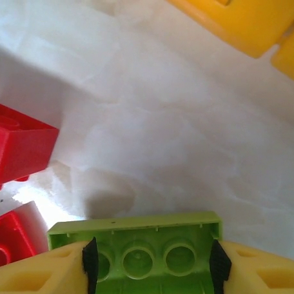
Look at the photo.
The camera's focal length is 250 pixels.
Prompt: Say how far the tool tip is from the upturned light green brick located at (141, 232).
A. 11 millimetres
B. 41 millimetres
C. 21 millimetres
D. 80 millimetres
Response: A

